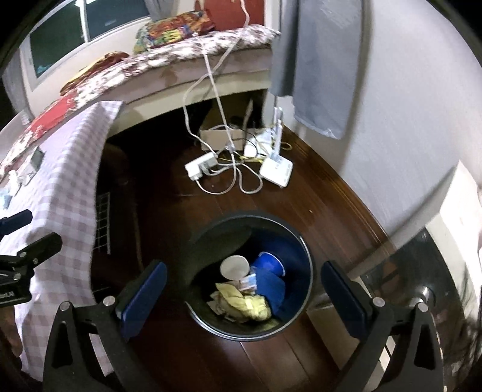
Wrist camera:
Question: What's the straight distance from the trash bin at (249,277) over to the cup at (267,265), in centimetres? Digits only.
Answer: 5.4

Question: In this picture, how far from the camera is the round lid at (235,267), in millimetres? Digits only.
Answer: 458

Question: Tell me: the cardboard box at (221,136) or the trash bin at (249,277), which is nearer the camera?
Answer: trash bin

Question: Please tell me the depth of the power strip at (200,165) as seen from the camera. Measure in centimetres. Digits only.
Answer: 72.7

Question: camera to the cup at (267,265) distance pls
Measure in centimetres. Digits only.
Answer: 43.8

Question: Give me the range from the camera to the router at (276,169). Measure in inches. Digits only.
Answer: 28.1

